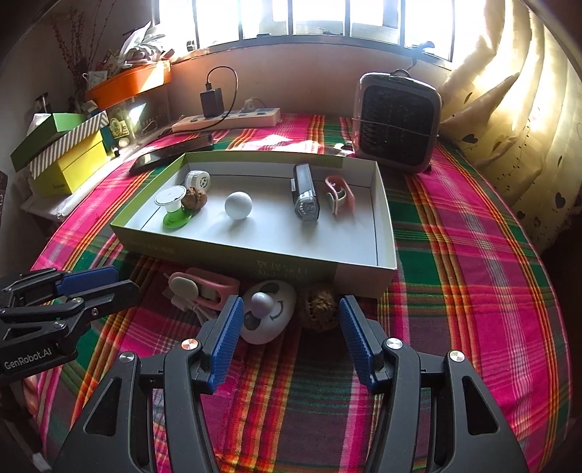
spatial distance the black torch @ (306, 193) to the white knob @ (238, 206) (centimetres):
6.1
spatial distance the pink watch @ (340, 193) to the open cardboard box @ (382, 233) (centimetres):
6.7
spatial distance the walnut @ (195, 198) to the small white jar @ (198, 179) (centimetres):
3.4
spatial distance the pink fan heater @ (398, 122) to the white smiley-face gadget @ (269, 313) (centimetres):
26.5
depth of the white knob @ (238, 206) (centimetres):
19.8
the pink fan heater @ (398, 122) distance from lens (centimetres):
22.7
